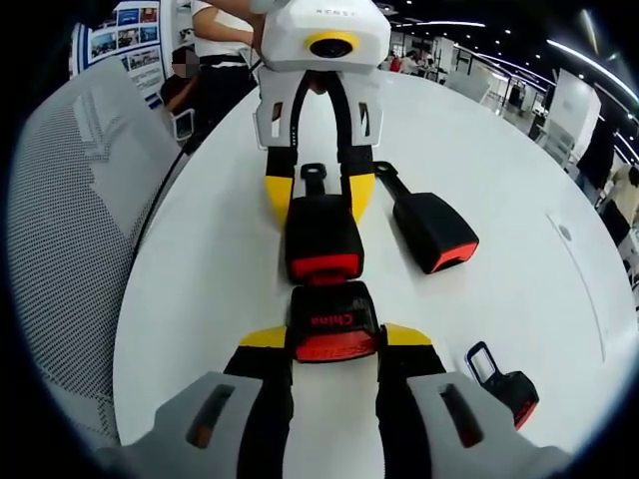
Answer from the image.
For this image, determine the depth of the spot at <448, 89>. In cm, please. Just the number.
87.7
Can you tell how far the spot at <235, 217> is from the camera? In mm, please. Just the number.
192
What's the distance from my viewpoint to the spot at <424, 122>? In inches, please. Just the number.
15.4
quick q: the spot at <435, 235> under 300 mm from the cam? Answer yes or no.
Yes
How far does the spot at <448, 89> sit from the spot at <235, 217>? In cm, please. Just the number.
137.4
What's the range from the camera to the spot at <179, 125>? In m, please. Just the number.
1.542
